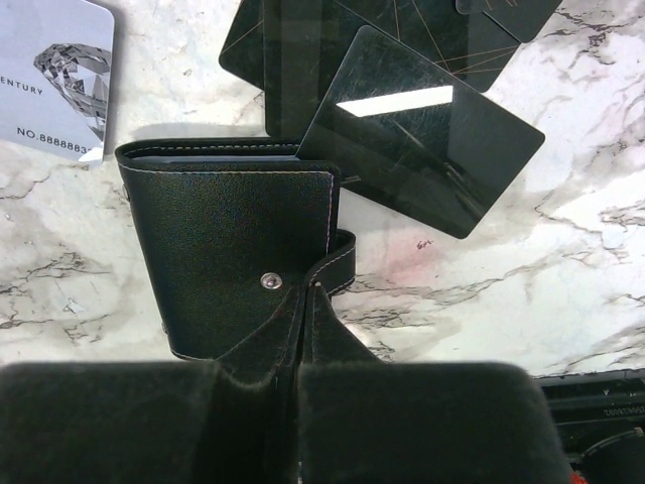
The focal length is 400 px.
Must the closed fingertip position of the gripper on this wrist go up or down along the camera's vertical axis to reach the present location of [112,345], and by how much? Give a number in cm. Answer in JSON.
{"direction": "down", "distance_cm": 3.3}

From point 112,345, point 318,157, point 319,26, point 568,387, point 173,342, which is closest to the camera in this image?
point 319,26

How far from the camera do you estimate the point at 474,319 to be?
20.9 cm

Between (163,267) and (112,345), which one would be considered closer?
(163,267)

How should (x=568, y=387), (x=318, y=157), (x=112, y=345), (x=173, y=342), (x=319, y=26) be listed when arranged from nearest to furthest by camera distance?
(x=319, y=26) → (x=318, y=157) → (x=173, y=342) → (x=112, y=345) → (x=568, y=387)

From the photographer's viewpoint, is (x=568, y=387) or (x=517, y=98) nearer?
(x=517, y=98)

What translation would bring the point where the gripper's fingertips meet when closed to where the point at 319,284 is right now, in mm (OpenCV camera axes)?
(4, -5, -3)

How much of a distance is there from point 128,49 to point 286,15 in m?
0.054

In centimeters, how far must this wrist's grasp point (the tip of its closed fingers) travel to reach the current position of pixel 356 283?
4.7

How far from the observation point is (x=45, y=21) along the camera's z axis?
12.0 centimetres

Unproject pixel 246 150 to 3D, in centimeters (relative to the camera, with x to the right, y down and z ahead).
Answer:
(-2.9, -3.5, 14.7)

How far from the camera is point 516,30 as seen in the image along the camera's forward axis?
0.427ft

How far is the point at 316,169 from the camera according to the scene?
0.459 ft

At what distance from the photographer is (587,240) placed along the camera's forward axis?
0.183 meters

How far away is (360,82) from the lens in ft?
0.448

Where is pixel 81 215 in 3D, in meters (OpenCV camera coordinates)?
(-0.101, -0.012, 0.163)

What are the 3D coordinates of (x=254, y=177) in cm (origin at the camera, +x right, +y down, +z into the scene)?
(-2.5, -2.3, 13.8)

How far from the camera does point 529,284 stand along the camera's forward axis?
7.76 inches

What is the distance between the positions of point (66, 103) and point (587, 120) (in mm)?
190

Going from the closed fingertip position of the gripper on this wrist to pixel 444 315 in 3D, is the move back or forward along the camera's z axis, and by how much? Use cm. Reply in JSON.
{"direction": "forward", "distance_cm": 5.7}

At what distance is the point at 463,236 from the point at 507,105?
5.8 cm

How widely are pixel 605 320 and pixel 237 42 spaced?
0.229 metres

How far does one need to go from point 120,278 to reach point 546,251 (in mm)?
200

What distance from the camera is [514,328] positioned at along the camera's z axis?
0.703 ft

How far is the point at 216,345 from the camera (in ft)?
0.604

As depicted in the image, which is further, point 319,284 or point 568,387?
point 568,387

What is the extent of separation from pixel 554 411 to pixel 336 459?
11.26 inches
